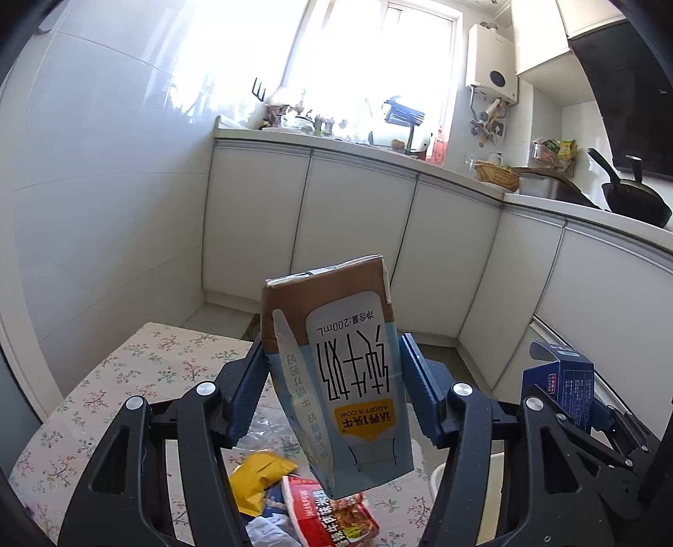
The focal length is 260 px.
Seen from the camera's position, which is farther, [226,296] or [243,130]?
[226,296]

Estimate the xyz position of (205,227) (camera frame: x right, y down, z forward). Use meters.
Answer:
(-0.534, -0.195, 0.959)

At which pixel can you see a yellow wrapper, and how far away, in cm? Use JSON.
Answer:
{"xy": [257, 476], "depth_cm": 23.0}

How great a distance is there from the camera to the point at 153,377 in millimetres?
351

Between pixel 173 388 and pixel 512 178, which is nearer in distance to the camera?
pixel 173 388

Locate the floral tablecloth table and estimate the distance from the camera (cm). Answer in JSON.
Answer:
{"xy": [126, 379], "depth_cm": 32.1}

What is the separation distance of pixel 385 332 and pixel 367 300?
0.01 m

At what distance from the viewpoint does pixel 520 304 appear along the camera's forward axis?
2.347 ft

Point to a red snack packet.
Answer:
(332,518)

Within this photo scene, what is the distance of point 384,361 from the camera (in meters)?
0.10

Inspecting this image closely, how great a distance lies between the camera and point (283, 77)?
128.4 cm

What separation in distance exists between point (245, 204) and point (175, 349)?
0.65 metres

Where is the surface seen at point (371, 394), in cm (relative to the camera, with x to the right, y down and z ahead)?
(1.5, 5.1, 10.2)

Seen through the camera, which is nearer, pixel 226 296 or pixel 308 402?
pixel 308 402

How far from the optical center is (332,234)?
95.7 centimetres

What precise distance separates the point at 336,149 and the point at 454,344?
3.295 ft

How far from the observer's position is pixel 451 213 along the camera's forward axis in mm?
916

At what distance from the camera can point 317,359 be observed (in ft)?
0.32

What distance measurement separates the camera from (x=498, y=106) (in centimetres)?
110.1

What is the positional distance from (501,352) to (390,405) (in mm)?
891
